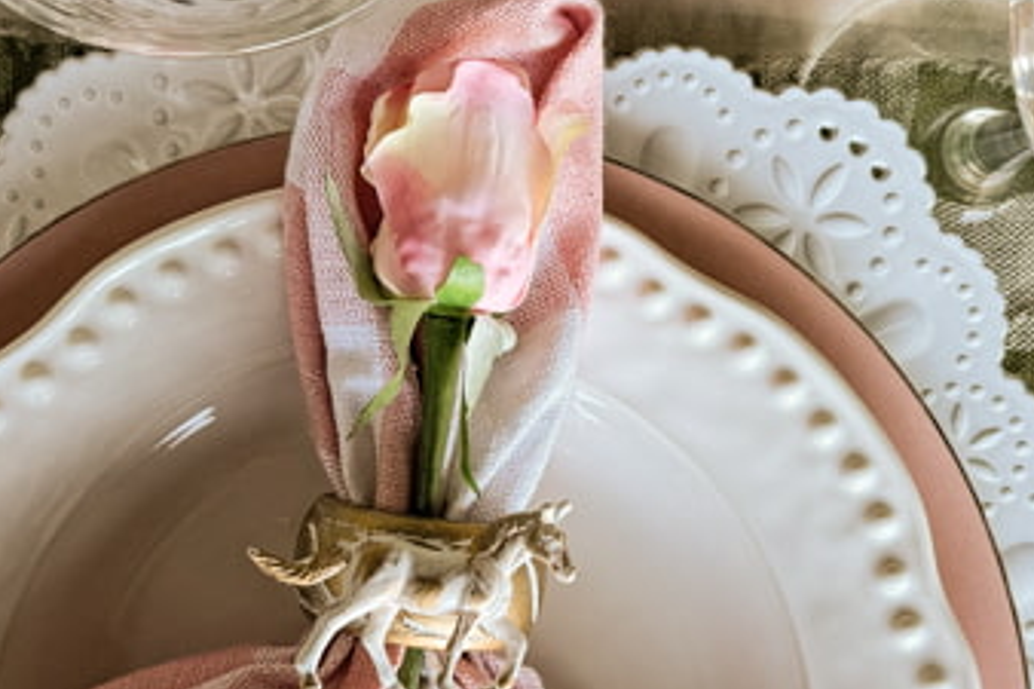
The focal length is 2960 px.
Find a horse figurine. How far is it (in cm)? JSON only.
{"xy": [420, 589], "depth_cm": 53.7}
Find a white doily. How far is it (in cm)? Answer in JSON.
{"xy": [677, 136], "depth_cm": 62.0}
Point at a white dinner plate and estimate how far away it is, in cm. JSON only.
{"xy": [212, 460], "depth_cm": 61.2}
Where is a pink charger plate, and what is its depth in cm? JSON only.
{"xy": [255, 173], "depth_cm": 59.8}
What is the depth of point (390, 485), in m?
0.554
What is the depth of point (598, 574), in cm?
61.8
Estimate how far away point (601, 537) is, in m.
0.617
